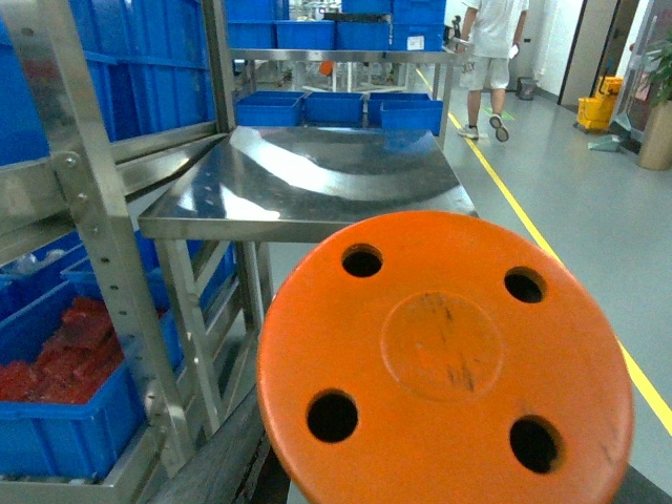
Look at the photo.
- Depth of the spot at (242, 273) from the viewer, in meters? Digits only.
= 1.389
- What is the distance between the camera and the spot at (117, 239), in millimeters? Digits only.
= 603
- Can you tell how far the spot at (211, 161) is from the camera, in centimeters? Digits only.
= 91.3
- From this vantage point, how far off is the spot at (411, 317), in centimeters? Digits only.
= 7.8
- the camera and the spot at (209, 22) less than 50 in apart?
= yep
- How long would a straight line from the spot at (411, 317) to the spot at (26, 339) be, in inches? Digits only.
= 45.4
